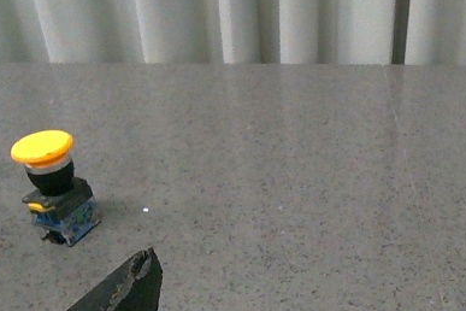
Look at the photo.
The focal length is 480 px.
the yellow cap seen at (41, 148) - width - 4 cm
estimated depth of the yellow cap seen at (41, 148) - 31 cm
